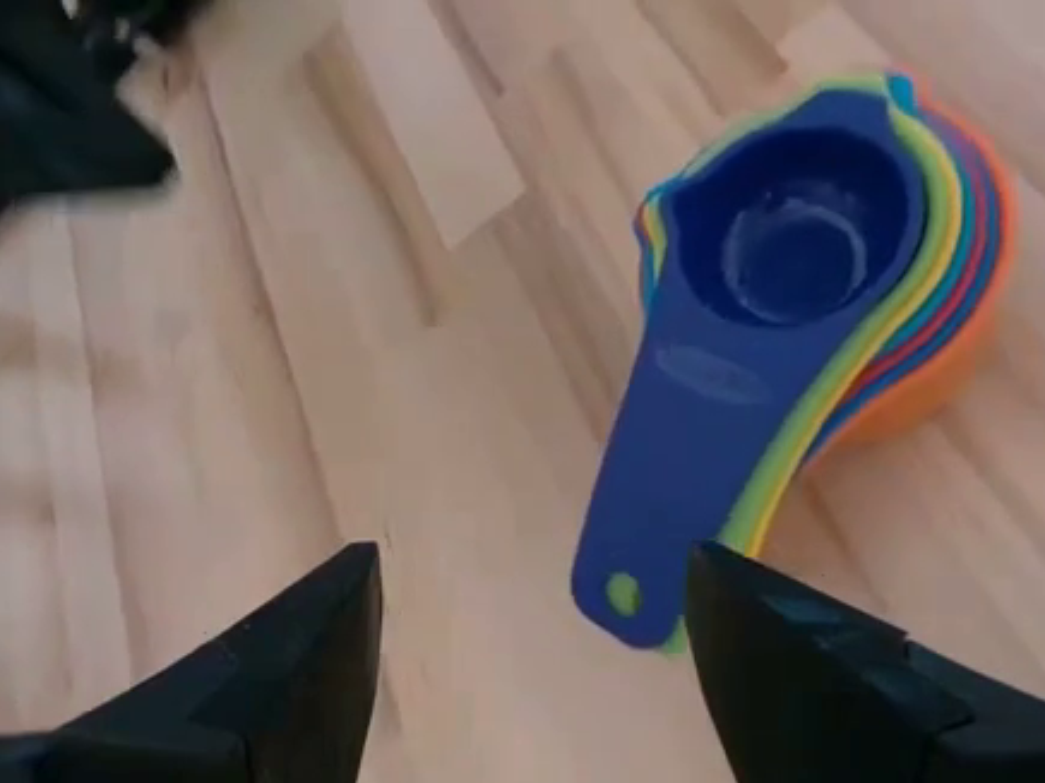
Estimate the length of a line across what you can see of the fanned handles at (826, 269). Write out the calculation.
Real size: about 11.6 cm
Edges: (594, 485), (976, 130)
Size in pixels = sqrt((976 - 594)^2 + (485 - 130)^2) = 521 px
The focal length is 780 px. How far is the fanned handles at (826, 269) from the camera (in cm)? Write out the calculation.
Distance = focal length * real size / size in pixels = 780 * 11.6 / 521 = 17.4 cm
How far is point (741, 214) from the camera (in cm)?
19.1
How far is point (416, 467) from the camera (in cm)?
30.5
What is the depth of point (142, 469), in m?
0.401
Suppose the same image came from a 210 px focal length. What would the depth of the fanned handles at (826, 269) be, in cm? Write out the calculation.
Distance = focal length * real size / size in pixels = 210 * 11.6 / 521 = 4.7 cm
